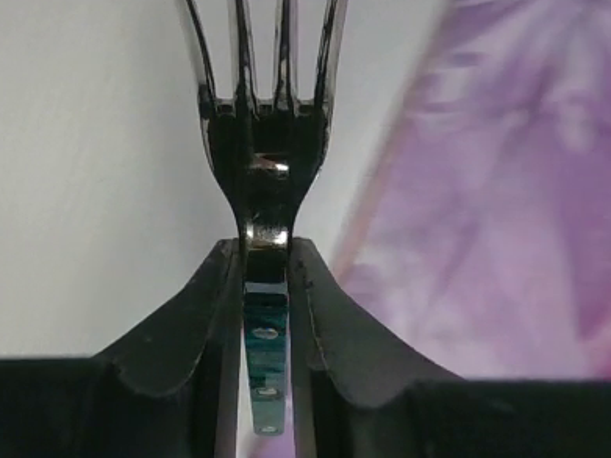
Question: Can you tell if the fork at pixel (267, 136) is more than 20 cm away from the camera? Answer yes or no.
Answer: No.

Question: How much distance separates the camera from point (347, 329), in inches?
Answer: 3.6 in.

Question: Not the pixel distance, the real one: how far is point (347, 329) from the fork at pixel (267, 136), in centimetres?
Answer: 4.2 cm.

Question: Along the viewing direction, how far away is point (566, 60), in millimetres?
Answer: 230 mm.

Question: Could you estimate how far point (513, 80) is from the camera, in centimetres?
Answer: 23.2 cm.

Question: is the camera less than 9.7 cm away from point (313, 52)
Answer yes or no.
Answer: No.

